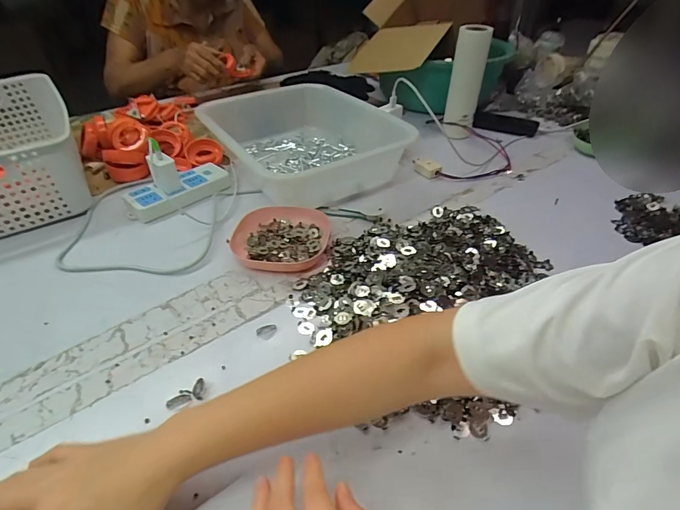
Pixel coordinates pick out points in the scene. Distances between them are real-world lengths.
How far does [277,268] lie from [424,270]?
191 mm

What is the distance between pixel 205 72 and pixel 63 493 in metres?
1.008

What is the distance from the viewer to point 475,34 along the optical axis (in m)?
0.760

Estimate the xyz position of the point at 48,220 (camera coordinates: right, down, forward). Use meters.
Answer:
(-0.459, -0.055, 0.610)

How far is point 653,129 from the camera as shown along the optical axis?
1127mm

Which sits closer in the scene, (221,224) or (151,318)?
(151,318)

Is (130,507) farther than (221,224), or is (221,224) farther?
(221,224)

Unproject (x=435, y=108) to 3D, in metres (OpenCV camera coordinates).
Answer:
(0.236, -0.362, 0.957)

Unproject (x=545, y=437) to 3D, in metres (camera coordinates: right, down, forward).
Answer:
(0.198, 0.176, 0.372)

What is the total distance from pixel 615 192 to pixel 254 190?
64.7 centimetres

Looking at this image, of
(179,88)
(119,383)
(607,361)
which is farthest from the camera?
(179,88)

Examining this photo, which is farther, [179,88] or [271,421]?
[179,88]

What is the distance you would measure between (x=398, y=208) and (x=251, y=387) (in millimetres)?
429

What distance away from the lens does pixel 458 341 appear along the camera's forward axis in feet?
0.899

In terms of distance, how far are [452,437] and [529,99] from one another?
0.983 metres

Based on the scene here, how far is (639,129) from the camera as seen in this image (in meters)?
1.106

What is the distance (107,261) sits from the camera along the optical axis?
54.4 centimetres

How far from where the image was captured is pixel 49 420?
36.8 centimetres

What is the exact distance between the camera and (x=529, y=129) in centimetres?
92.8

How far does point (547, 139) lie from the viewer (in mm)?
880

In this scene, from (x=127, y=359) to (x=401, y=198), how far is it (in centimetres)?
47.9

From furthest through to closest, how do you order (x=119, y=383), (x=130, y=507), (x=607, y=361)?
1. (x=119, y=383)
2. (x=130, y=507)
3. (x=607, y=361)

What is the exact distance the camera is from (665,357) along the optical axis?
0.194 metres
